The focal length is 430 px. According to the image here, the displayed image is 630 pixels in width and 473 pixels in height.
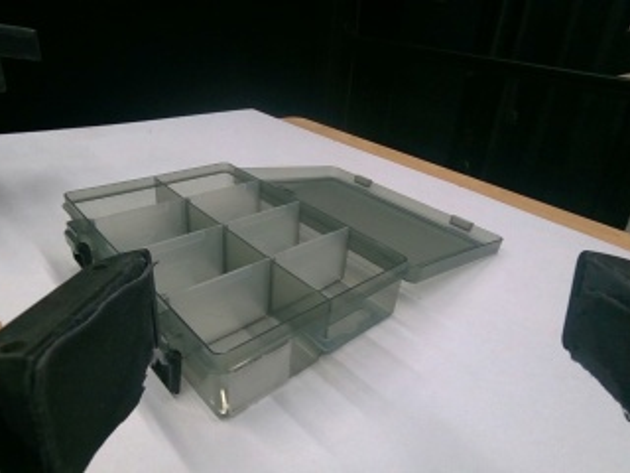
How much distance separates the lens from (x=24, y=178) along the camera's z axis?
40.3 centimetres

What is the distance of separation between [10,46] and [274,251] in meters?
0.27

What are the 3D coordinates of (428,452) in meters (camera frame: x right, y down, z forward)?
(0.051, 0.097, 0.191)

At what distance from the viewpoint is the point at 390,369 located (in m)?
0.23

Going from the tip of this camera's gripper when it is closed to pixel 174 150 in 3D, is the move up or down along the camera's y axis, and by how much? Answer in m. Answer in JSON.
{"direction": "up", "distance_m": 0.108}

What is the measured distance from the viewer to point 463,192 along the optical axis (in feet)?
1.54

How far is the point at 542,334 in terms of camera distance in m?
0.27

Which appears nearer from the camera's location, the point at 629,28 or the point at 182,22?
the point at 182,22

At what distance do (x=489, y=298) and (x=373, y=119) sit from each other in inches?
52.37

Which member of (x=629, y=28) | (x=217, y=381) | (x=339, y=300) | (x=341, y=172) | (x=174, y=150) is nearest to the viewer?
(x=217, y=381)

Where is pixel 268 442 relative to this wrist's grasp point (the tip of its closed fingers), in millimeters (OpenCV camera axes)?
(-31, 84, 77)

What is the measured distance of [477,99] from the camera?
4.682 ft

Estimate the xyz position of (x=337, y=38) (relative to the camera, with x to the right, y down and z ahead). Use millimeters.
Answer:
(76, -655, 1409)

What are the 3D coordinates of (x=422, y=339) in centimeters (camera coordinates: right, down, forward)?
(6.4, 6.2, 25.5)

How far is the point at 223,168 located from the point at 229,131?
25.6 cm

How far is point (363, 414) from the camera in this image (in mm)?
205

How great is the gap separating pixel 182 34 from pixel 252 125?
477 millimetres

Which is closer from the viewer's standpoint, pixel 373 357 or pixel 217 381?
pixel 217 381

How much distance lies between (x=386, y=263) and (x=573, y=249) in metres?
0.22

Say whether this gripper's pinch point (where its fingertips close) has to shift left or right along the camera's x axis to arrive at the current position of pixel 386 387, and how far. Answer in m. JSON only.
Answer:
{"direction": "right", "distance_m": 0.027}

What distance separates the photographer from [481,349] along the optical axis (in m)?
0.25

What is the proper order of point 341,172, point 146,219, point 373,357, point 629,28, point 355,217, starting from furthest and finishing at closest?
point 629,28 > point 341,172 > point 355,217 > point 146,219 > point 373,357

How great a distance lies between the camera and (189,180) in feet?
1.14

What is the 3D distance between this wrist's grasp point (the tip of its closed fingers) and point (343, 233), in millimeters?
162

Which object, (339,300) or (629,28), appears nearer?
(339,300)

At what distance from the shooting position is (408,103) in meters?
1.50

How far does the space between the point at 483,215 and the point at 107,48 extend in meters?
0.79
